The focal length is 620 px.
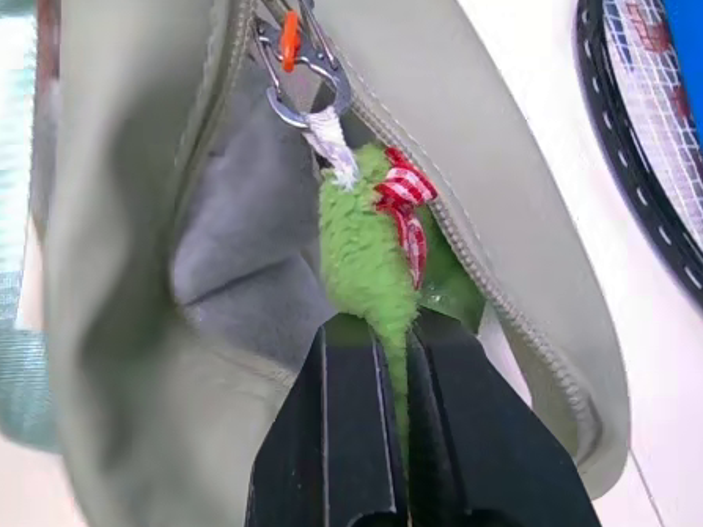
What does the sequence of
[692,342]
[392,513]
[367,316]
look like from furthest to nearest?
1. [692,342]
2. [367,316]
3. [392,513]

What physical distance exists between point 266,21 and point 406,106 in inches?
1.04

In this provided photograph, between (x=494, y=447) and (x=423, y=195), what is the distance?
0.141 ft

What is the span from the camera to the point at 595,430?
0.104 metres

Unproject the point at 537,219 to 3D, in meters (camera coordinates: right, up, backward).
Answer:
(0.032, 0.008, -0.111)

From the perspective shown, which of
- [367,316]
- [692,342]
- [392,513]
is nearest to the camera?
[392,513]

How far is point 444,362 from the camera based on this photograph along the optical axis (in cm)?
7.6

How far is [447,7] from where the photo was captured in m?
0.119

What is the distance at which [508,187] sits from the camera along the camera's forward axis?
10.8 centimetres

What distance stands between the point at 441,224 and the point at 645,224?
338 millimetres

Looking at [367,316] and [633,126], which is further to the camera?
[633,126]

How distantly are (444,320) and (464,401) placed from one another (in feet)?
0.056

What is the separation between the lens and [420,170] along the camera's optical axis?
0.327 ft

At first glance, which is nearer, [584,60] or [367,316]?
[367,316]

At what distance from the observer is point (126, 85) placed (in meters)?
0.098

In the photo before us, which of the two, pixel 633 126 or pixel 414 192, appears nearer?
pixel 414 192

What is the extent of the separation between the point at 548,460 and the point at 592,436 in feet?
0.148

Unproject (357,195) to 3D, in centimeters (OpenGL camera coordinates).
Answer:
(0.1, 1.0, -9.5)

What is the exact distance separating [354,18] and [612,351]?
2.86 inches

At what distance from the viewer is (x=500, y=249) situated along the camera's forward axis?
103 millimetres

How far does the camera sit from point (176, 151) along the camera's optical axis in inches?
4.33

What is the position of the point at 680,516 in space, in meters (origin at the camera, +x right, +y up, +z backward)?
(0.169, -0.131, -0.321)

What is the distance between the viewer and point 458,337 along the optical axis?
0.266ft
